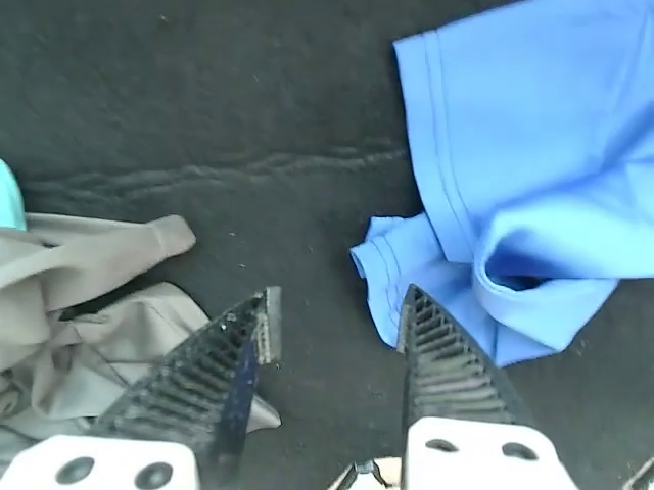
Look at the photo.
Query: Could you figure out which of the spot at (557, 133) and the spot at (327, 230) is farther away?
A. the spot at (327, 230) B. the spot at (557, 133)
Result: A
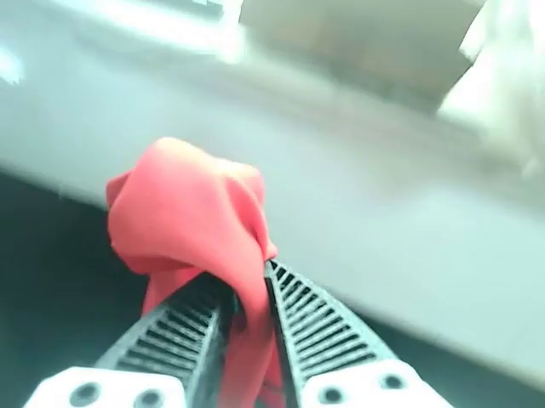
Query: Could you figure out which of the spot at (335, 382) and the spot at (522, 394) is farther away?
A. the spot at (522, 394) B. the spot at (335, 382)
Result: A
